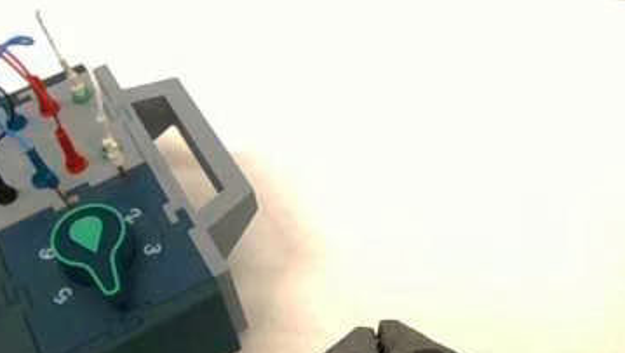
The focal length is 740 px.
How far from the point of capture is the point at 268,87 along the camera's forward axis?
0.604m

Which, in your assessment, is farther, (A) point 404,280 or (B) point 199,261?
(A) point 404,280

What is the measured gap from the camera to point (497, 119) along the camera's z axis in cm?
56.6

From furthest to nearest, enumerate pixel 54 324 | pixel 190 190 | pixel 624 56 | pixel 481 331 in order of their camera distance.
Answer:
pixel 624 56 → pixel 190 190 → pixel 481 331 → pixel 54 324

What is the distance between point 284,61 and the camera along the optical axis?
0.620 metres

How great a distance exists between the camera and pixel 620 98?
1.870 feet

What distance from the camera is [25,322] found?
0.403 m

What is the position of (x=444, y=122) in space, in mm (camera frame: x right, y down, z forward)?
(102, -41, 568)

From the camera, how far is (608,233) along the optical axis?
494mm

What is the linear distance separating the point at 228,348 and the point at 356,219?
129 mm

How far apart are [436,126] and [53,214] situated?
0.932ft

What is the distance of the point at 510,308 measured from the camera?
0.465 meters

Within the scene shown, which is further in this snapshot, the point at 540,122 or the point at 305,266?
the point at 540,122

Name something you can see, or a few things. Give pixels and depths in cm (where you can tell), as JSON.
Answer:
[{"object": "green knob", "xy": [94, 244], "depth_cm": 40.6}, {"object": "blue wire", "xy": [2, 47]}]

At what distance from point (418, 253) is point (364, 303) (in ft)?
0.173

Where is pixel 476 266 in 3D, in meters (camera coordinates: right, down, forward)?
(0.109, 0.060, 0.487)

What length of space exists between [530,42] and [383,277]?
25.7 cm

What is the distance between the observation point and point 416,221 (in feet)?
1.683
